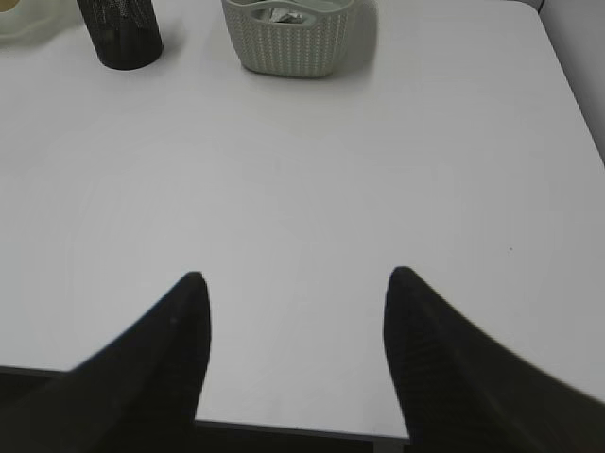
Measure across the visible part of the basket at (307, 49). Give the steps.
Actual size ≈ 12.9 cm
Edges: (231, 38), (349, 38)
Apparent size = 349 - 231 = 118 px
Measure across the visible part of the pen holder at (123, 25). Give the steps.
Actual size ≈ 7.5 cm
Edges: (90, 38), (156, 21)
Apparent size = sqrt((156 - 90)^2 + (38 - 21)^2) = 68 px
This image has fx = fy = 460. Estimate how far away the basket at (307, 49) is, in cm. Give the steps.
Distance = focal length * actual size / apparent size = 460 * 12.9 / 118 = 50.3 cm
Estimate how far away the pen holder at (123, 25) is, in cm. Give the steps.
Distance = focal length * actual size / apparent size = 460 * 7.5 / 68 = 50.7 cm
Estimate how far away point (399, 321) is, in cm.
10.7
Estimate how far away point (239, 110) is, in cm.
49.8
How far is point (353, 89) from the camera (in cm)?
52.1
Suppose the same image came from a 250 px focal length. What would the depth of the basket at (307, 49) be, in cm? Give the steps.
Distance = focal length * actual size / apparent size = 250 * 12.9 / 118 = 27.3 cm
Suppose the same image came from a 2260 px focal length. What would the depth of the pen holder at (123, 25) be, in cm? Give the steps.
Distance = focal length * actual size / apparent size = 2260 * 7.5 / 68 = 249.3 cm
